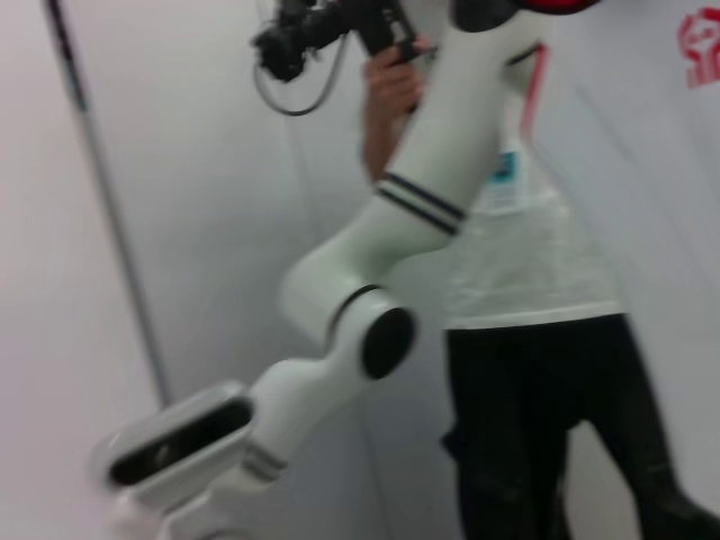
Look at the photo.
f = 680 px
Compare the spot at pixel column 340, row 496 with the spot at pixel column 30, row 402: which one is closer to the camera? spot at pixel column 30, row 402
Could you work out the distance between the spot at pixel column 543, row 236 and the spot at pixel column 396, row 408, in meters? 0.70
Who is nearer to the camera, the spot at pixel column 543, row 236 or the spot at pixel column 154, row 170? spot at pixel column 543, row 236
